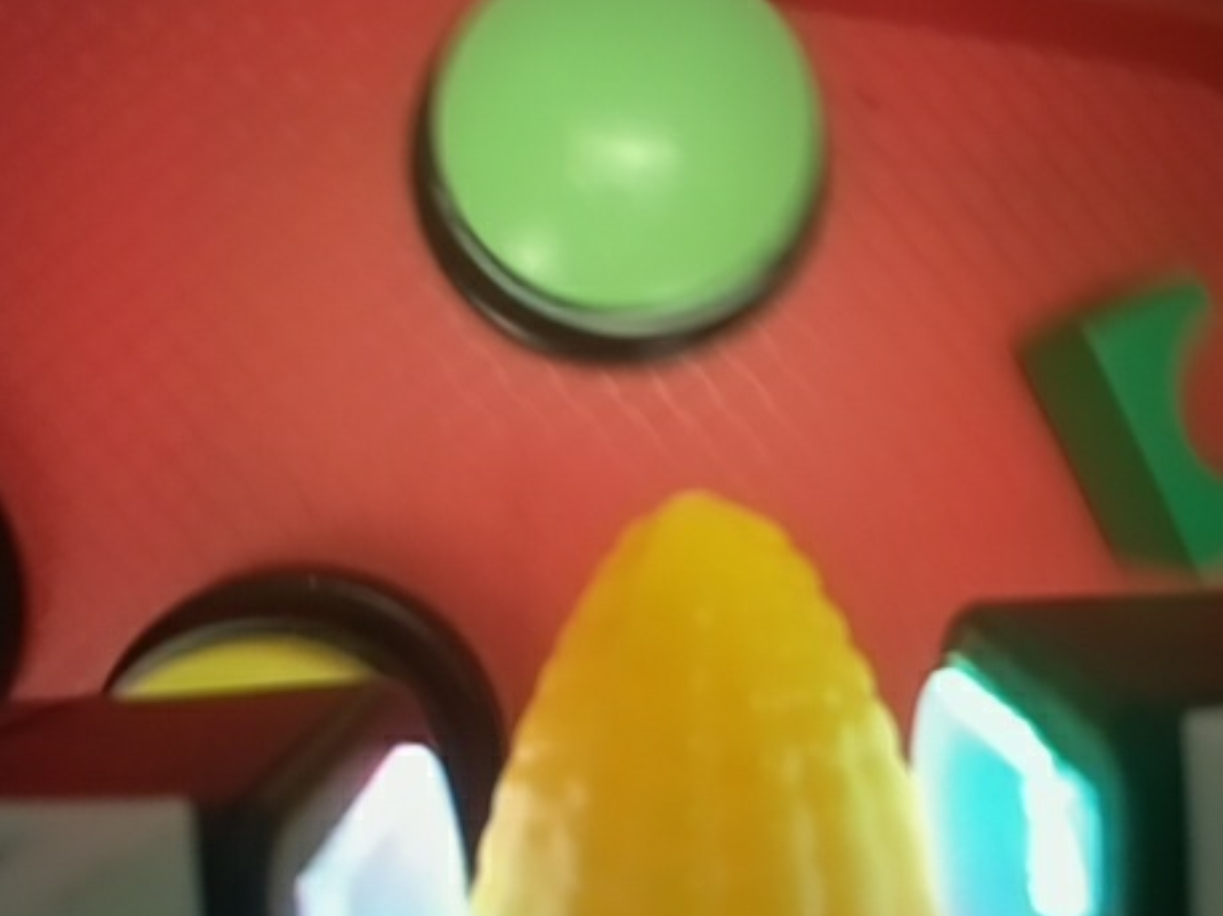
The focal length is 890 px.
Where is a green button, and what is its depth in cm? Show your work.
Position in the image: (623, 126)
Opposite edges: (431, 137), (821, 137)
Apparent span = 821 - 431 = 390 px
Actual span ≈ 7.1 cm
Distance = focal length · actual span / apparent span = 890 · 7.1 / 390 = 16.2 cm
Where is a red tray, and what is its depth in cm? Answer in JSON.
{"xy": [158, 292], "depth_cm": 18.2}
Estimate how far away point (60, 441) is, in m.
0.180
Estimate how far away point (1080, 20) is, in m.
0.198
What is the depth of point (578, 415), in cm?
19.5
